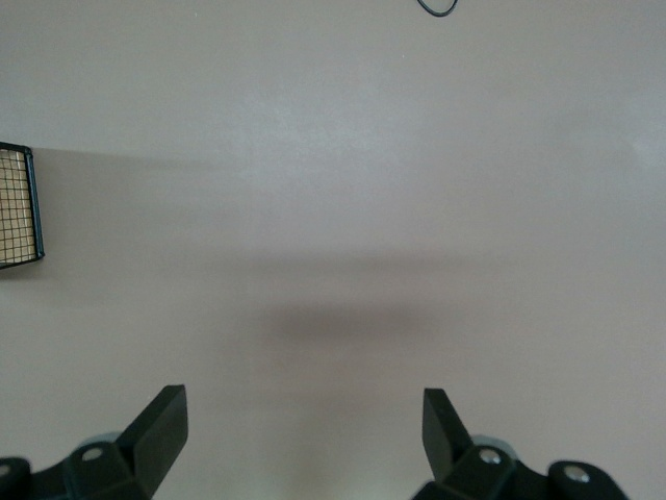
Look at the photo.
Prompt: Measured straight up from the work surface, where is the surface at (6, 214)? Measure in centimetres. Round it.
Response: 4 cm

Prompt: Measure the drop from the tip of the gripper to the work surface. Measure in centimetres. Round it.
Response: 43 cm

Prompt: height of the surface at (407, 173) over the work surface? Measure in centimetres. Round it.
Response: 0 cm

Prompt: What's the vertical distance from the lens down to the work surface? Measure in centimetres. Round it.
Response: 58 cm

